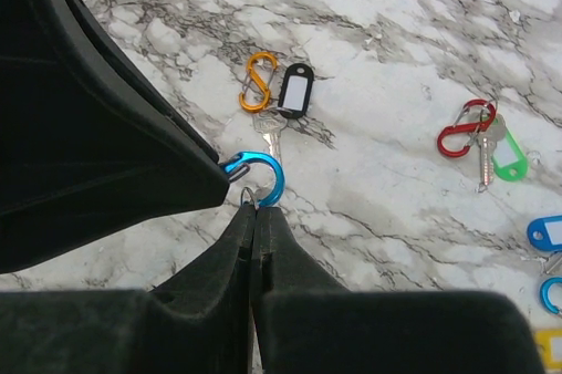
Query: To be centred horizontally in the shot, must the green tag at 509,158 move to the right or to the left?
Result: left
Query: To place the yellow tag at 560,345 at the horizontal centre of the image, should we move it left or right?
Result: left
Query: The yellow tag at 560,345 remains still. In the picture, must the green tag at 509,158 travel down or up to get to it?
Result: down
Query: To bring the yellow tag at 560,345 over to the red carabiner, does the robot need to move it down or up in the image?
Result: up
